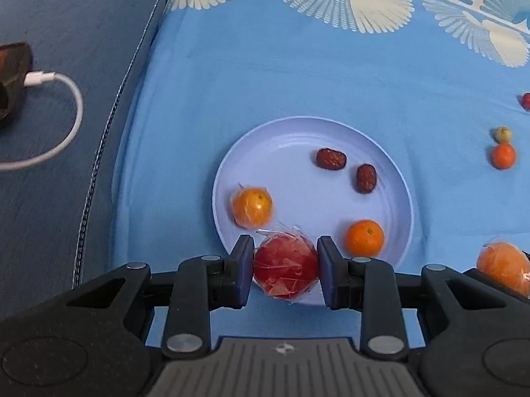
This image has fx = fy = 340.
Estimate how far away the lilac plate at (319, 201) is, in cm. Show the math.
True size ≈ 20.3 cm
Edges: (215, 178), (410, 197)
Size in the image = √((410 - 215)² + (197 - 178)²) = 196 px
Distance = focal length · true size / size in the image = 340 · 20.3 / 196 = 35.2 cm
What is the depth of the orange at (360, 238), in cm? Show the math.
True size ≈ 3.8 cm
Edges: (345, 238), (384, 238)
Size in the image = 384 - 345 = 39 px
Distance = focal length · true size / size in the image = 340 · 3.8 / 39 = 33.1 cm
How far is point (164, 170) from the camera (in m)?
0.337
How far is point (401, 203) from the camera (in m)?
0.348
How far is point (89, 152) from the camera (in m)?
0.273
